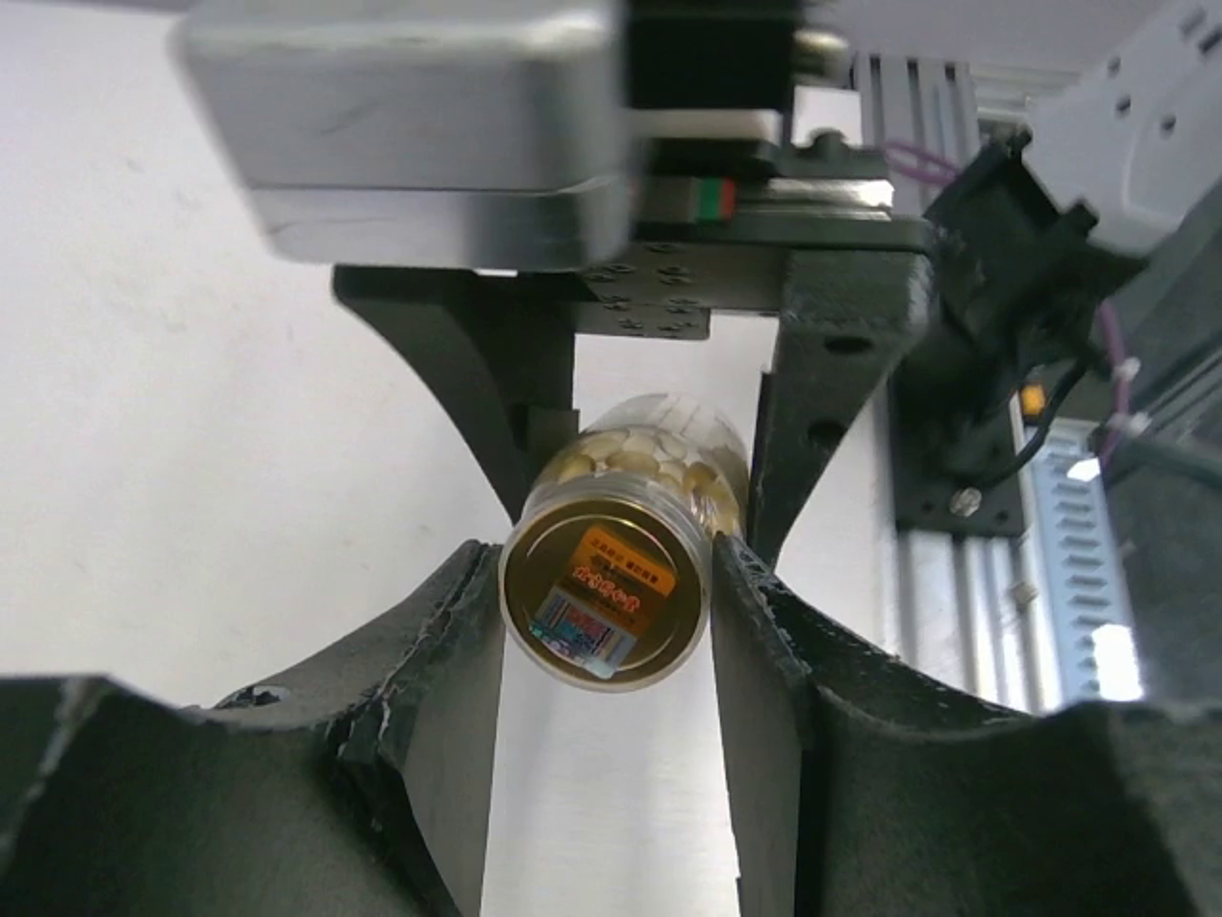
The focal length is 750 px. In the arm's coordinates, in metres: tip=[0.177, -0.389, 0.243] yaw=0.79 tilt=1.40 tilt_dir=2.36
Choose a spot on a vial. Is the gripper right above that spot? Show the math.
Vial: at (608, 553)
Going straight down, the gripper lands at: (612, 556)
Gap right in the image ≈ -0.001 m
Gap up in the image ≈ -0.006 m
Image right, in the arm's axes = (cos(yaw), sin(yaw)) = (cos(0.79), sin(0.79)) = (0.704, 0.710)
Image up, in the arm's axes = (-sin(yaw), cos(yaw)) = (-0.710, 0.704)
Move = gap right × image right + gap up × image up = -0.001 × (0.704, 0.710) + (-0.006) × (-0.710, 0.704) = (0.004, -0.005) m
Target = tip + move = (0.177, -0.389) + (0.004, -0.005) = (0.181, -0.394) m
Length of the move = √(0.004² + (-0.005)²) = 0.006 m
Lined up (within 0.02 m)? 0.006 < 0.02, so yes
